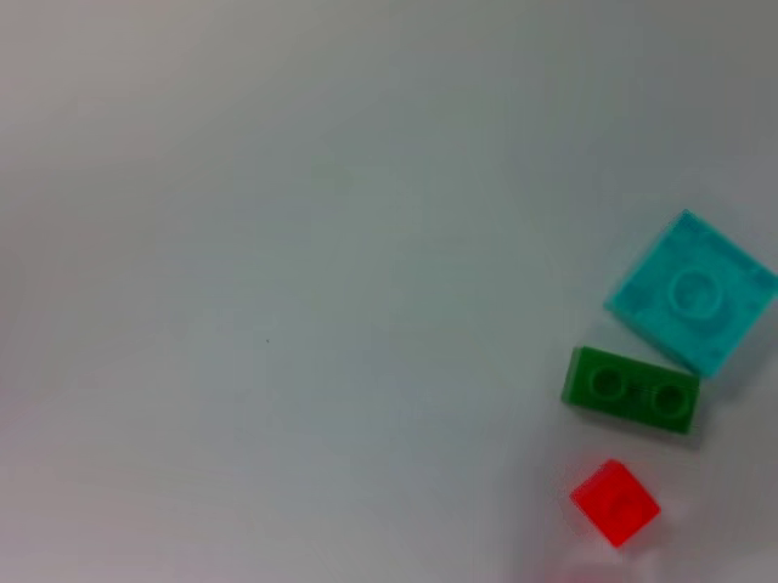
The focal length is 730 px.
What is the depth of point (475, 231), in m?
0.209
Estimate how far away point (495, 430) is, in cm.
20.3
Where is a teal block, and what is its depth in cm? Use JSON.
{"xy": [693, 293], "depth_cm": 19.8}
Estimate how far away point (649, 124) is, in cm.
21.1
